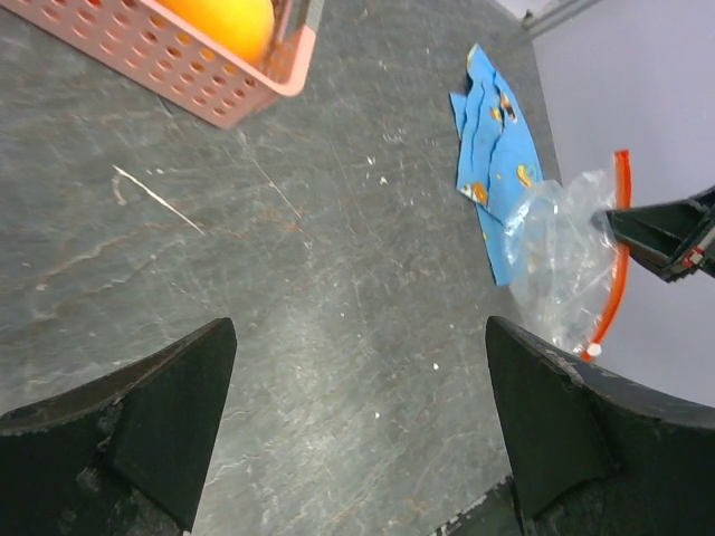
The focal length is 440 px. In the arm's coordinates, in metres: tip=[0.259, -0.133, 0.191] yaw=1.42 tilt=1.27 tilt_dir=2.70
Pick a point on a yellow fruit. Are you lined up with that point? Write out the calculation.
Yellow fruit: pixel (239, 25)
Where the gripper would land, going straight down: (167, 355)
Offset right in the image ≈ -0.005 m, after correcting for the viewing angle (in raw pixels, the point is right of the landing spot)
Offset up in the image ≈ 0.204 m
Image right, in the arm's axes = (cos(yaw), sin(yaw)) = (cos(1.42), sin(1.42)) = (0.150, 0.989)
Image up, in the arm's axes = (-sin(yaw), cos(yaw)) = (-0.989, 0.150)
Move = offset right × image right + offset up × image up = -0.005 × (0.150, 0.989) + 0.204 × (-0.989, 0.150) = (-0.203, 0.026) m
Target = tip + move = (0.259, -0.133) + (-0.203, 0.026) = (0.056, -0.107) m
Length of the move = √((-0.203)² + 0.026²) = 0.205 m
Lined up (within 0.02 m)? 0.205 ≥ 0.02, so no
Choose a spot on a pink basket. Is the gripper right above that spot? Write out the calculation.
Pink basket: pixel (137, 38)
Where the gripper would land, going straight down: (167, 355)
Offset right in the image ≈ -0.055 m
Offset up in the image ≈ 0.177 m
Image right, in the arm's axes = (cos(yaw), sin(yaw)) = (cos(1.42), sin(1.42)) = (0.150, 0.989)
Image up, in the arm's axes = (-sin(yaw), cos(yaw)) = (-0.989, 0.150)
Move = offset right × image right + offset up × image up = -0.055 × (0.150, 0.989) + 0.177 × (-0.989, 0.150) = (-0.183, -0.028) m
Target = tip + move = (0.259, -0.133) + (-0.183, -0.028) = (0.076, -0.161) m
Length of the move = √((-0.183)² + (-0.028)²) = 0.185 m
Lined up (within 0.02 m)? 0.185 ≥ 0.02, so no
